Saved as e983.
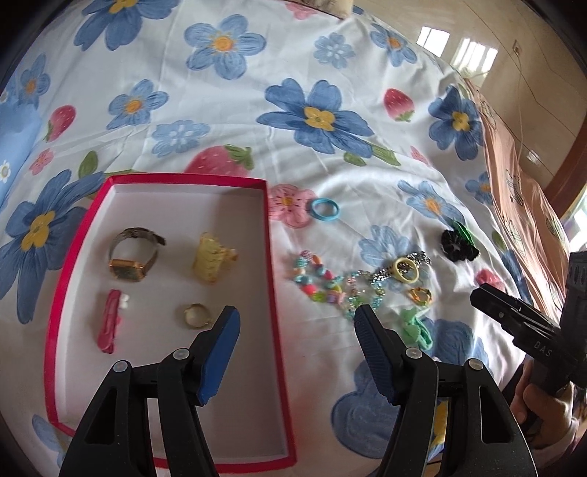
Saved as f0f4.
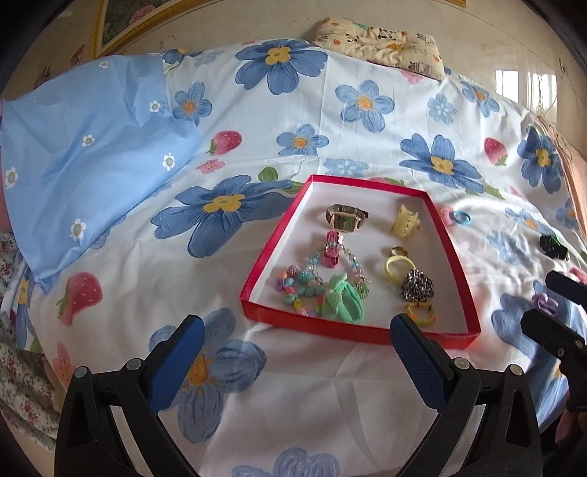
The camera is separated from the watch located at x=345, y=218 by 11.5 inches.
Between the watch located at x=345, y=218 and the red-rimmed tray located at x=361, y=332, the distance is 6.6 inches.
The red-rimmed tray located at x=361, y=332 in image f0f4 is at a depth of 6.4 inches.
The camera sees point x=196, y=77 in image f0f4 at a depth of 21.1 inches.
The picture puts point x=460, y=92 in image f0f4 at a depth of 18.5 inches.
